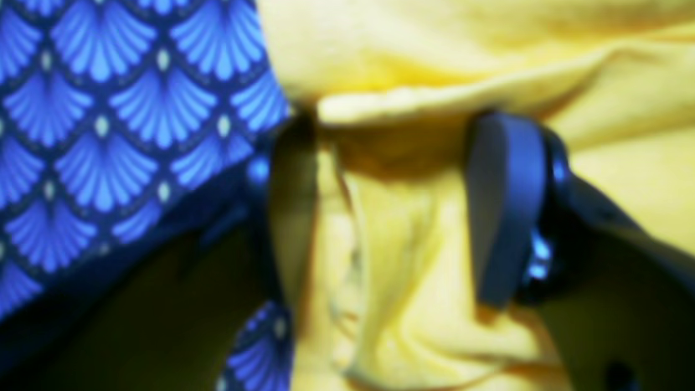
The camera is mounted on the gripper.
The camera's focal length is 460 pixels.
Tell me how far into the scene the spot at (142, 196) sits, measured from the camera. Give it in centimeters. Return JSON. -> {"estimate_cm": 14.5}
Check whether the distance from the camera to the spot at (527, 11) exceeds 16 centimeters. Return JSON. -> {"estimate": false}
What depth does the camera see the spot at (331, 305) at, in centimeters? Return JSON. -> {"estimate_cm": 11.9}
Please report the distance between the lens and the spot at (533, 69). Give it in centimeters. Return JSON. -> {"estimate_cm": 10.0}
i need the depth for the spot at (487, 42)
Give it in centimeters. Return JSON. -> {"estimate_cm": 10.1}
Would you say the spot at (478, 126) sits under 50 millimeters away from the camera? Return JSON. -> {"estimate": false}
